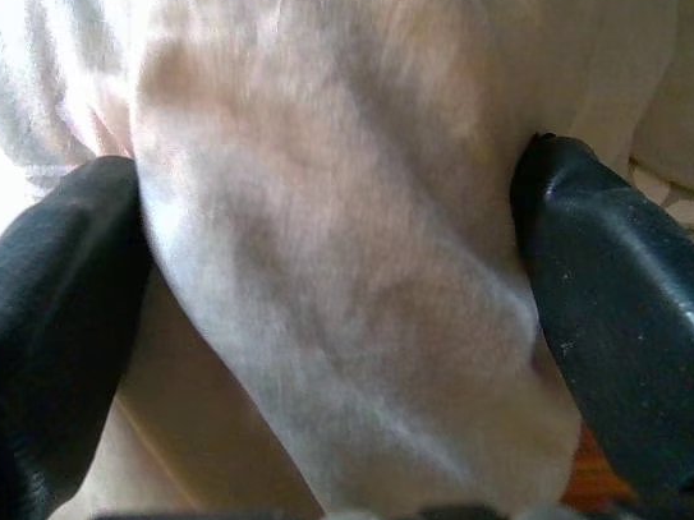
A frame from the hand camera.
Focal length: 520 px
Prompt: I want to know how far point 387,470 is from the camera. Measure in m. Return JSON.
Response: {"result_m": 0.082}

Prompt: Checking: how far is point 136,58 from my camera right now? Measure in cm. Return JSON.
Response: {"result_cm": 6.8}

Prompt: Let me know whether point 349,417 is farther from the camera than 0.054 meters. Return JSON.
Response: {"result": true}

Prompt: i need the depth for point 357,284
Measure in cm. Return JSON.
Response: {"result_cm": 7.1}

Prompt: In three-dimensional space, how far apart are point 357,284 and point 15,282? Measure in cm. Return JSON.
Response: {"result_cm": 4.1}

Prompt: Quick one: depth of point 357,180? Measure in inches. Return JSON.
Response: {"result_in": 2.7}

